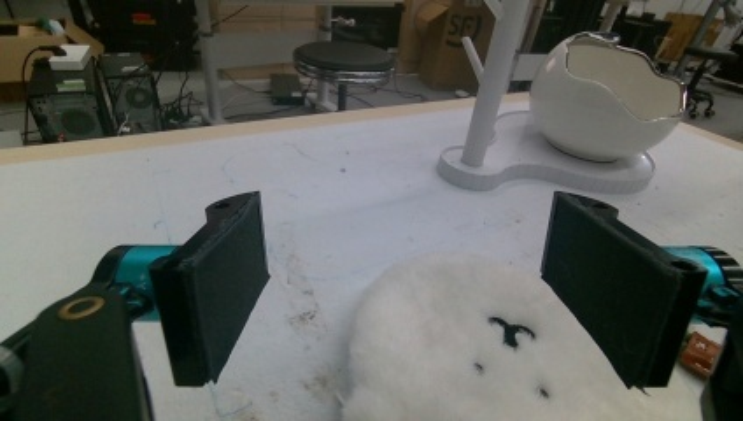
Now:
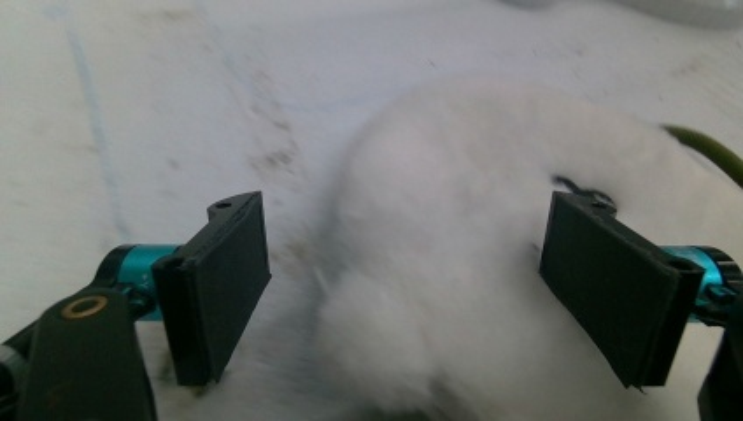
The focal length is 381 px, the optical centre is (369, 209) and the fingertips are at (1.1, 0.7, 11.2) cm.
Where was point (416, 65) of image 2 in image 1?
[400, 242]
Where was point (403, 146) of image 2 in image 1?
[392, 302]
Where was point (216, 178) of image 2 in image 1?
[266, 333]
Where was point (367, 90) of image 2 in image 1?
[365, 262]
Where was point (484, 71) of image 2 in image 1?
[449, 241]
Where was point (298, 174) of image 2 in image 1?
[321, 327]
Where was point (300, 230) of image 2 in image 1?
[324, 367]
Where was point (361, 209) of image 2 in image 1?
[363, 347]
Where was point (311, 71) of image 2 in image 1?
[326, 251]
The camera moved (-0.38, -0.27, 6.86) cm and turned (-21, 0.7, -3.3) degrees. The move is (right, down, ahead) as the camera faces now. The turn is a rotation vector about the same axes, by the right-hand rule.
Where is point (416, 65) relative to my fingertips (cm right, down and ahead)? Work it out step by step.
Match in image 1: (400, 242)
Lens distortion: small
Corrected for the turn = (400, 242) rotated by (21, -0.7, 3.3) degrees = (398, 101)
Shift in y = 101 - 65 = 36 px
Pixels from centre = 101 - 209 = -108 px
Depth = (focal length * move down - pixels from centre * move ahead) / shift = (381 * (-0.27) - (-108) * 6.86) / 36 = (-102.87 - (-740.88)) / 36 = 638.01 / 36 = 17.7 cm
Right of the camera = (x - centre x) * depth / focal length = (416 - 369) * 17.7 / 381 = 2.2 cm
Down from the camera = (y - centre y) * depth / focal length = (65 - 209) * 17.7 / 381 = -6.7 cm
From the fingertips = (right, down, depth) - fingertips = (2.2, -6.7, 17.7) - (1.1, 0.7, 11.2) = (1.1, -7.4, 6.5) cm
Is that point where the fingertips would close? no
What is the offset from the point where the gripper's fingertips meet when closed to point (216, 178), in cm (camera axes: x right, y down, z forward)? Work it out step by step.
Match in image 1: (266, 333)
Lens distortion: small
Corrected for the turn = (266, 333) rotated by (21, -0.7, 3.3) degrees = (263, 184)
Shift in x = 263 - 216 = 47 px
Pixels from centre = 263 - 369 = -106 px
Depth = (focal length * move right - pixels from centre * move ahead) / shift = (381 * (-0.38) - (-106) * 6.86) / 47 = (-144.78 - (-727.16)) / 47 = 582.38 / 47 = 12.4 cm
Right of the camera = (x - centre x) * depth / focal length = (216 - 369) * 12.4 / 381 = -5.0 cm
Down from the camera = (y - centre y) * depth / focal length = (178 - 209) * 12.4 / 381 = -1.0 cm
From the fingertips = (right, down, depth) - fingertips = (-5.0, -1.0, 12.4) - (1.1, 0.7, 11.2) = (-6.1, -1.7, 1.2) cm
Is that point where the fingertips would close? no
